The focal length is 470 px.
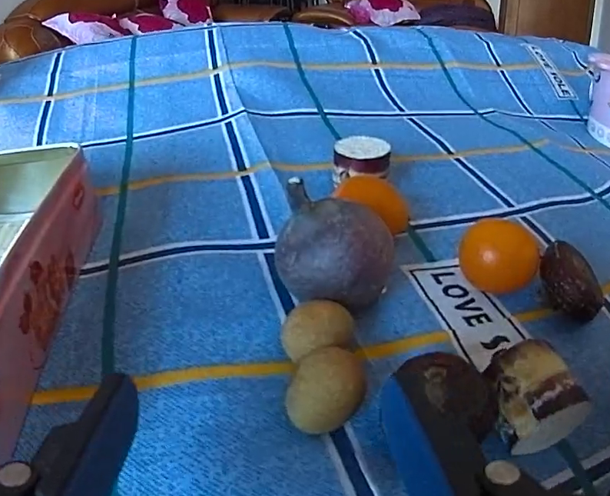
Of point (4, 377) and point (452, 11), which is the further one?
point (452, 11)

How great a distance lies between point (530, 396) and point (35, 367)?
0.582 feet

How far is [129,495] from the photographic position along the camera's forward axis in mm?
124

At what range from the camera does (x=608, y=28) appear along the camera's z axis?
319.3 cm

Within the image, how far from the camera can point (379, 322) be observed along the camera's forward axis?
19.2cm

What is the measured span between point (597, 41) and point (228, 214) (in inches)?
181.16

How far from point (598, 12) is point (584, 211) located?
174.93 inches

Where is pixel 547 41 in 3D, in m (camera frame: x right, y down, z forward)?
(0.332, -0.276, 0.529)

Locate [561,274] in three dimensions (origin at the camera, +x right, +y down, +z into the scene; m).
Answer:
(0.115, 0.011, 0.188)

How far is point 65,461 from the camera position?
69 millimetres

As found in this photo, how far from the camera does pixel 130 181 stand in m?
0.287

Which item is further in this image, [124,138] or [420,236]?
[124,138]

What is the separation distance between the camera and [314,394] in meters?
0.141

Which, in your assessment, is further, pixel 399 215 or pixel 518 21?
pixel 518 21

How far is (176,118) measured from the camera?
1.176 feet

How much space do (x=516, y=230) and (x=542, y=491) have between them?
155 millimetres

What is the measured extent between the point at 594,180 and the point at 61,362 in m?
0.354

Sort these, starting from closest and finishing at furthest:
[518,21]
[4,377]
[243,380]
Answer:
[4,377] < [243,380] < [518,21]

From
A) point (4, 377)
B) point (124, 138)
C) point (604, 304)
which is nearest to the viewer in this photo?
point (4, 377)

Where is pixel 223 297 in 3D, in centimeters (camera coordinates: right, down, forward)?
(-3.5, 2.2, 20.0)

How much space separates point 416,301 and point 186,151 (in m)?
0.203

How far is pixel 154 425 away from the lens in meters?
0.146

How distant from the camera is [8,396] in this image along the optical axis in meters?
0.134
